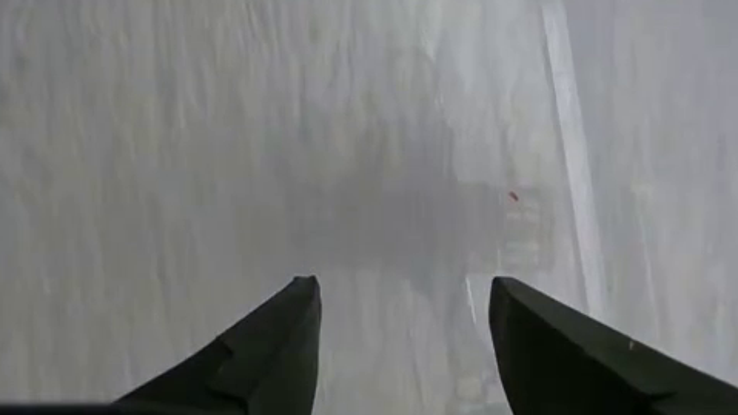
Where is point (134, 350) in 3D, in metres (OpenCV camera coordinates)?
(-0.097, 0.059, 0.203)

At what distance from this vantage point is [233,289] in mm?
197

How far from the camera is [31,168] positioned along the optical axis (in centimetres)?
19.8

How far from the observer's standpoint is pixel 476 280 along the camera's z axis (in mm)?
189

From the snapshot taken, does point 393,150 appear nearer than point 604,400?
No

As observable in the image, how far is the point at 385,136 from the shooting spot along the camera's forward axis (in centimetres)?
18.6

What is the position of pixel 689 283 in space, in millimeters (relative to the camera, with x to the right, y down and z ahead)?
(117, 28, 183)

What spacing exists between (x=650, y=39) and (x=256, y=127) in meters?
0.145

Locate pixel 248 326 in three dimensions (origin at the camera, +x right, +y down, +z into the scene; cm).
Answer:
(-1.9, 1.9, 7.8)

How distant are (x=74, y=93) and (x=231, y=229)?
82mm

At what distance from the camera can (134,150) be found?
0.194 meters

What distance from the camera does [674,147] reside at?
178mm

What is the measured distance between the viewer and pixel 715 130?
177 millimetres

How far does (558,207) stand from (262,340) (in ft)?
0.463

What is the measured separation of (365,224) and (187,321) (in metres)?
0.083

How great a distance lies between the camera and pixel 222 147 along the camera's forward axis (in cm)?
19.1

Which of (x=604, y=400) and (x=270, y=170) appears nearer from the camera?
(x=604, y=400)

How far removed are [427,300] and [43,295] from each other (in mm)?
158

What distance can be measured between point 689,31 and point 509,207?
86 mm

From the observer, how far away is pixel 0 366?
0.683 feet

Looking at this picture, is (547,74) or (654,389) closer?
(654,389)
